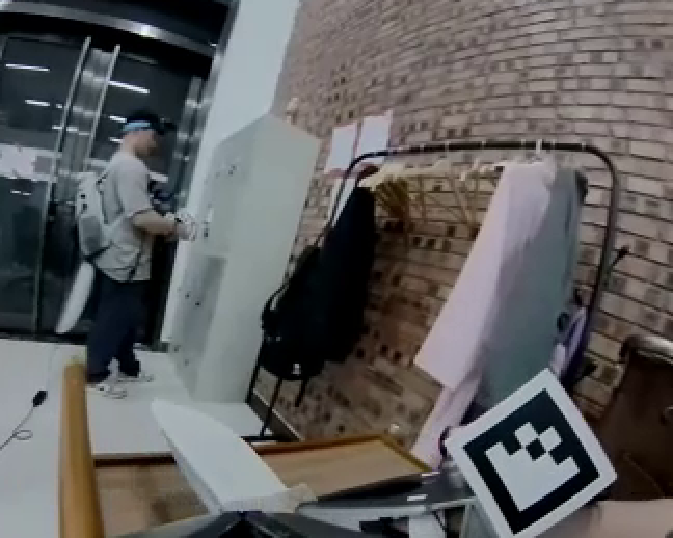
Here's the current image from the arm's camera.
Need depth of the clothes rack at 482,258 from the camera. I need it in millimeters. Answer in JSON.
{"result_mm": 712}
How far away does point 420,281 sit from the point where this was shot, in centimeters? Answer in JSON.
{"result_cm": 139.6}
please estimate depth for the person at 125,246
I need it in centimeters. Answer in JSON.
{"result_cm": 139.8}
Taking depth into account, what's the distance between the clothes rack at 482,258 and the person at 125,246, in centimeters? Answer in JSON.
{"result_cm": 152.7}
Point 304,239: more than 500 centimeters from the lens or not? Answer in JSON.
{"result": false}
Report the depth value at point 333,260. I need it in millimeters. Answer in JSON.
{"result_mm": 1148}
